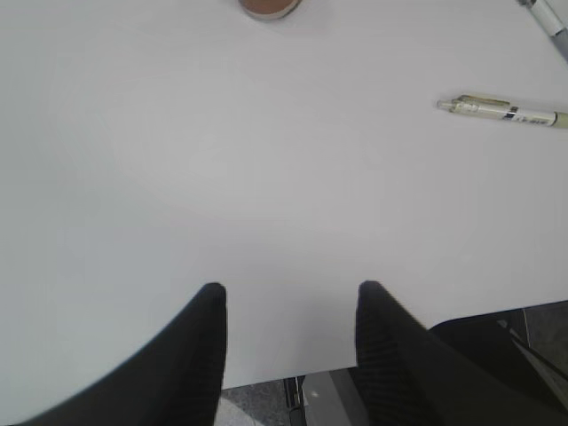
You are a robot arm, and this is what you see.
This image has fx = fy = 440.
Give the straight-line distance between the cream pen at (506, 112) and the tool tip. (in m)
0.308
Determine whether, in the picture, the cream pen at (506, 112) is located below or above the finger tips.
above
